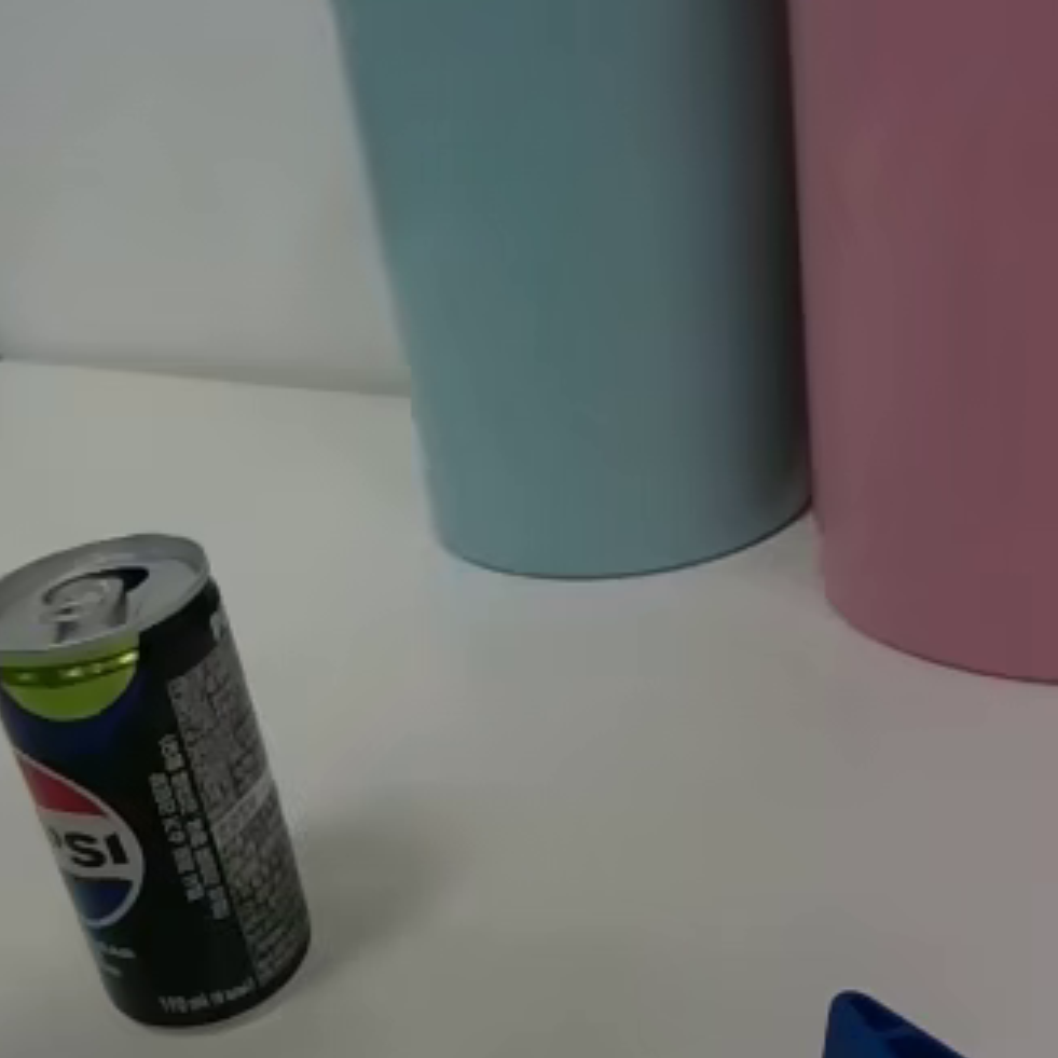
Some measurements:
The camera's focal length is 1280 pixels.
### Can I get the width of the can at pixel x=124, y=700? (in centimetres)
Looks like 5.0 centimetres.

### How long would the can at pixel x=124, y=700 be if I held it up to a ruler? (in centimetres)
11.2 centimetres or so.

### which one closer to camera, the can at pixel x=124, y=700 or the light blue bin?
The can is in front.

